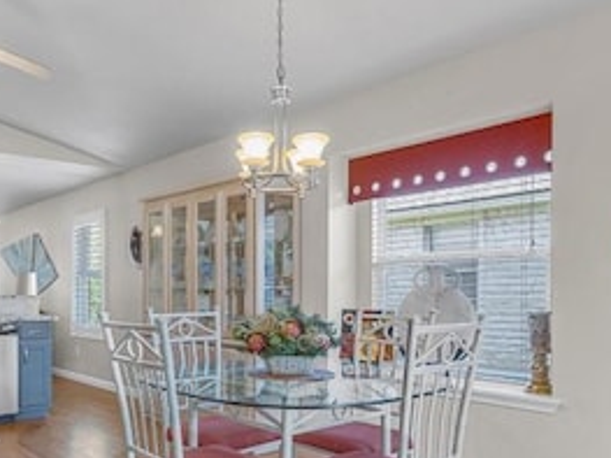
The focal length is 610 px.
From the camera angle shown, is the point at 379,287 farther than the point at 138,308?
No

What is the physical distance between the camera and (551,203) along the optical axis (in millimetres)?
3234

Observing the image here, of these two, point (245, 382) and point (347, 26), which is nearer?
point (245, 382)

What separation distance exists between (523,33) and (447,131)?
60 centimetres

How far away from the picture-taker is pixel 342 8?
3.28m

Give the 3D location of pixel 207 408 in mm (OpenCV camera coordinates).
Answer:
(-523, 940, 3091)

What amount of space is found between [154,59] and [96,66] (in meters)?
0.51

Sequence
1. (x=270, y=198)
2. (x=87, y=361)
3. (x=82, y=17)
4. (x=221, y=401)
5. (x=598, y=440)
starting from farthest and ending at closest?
(x=87, y=361) → (x=270, y=198) → (x=82, y=17) → (x=598, y=440) → (x=221, y=401)

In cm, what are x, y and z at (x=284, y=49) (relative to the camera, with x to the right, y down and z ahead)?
(-16, -103, 374)

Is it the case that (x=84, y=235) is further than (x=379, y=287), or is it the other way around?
(x=84, y=235)

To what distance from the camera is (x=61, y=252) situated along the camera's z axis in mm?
7534

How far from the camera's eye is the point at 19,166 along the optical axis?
6.24 metres

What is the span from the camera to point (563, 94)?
3.22 metres

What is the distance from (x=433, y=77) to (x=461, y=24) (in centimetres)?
45

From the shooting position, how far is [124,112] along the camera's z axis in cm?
489

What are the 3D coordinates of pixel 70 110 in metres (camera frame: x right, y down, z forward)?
(-1.98, -0.97, 5.00)

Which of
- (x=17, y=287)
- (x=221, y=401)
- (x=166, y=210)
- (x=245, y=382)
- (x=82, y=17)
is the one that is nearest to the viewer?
(x=221, y=401)

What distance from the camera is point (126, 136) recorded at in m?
5.36

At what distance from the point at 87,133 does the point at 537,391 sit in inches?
166

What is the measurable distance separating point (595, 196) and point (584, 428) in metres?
1.08

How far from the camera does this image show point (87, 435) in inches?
174

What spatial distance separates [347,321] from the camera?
3721 millimetres

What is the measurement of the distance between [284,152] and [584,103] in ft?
4.62
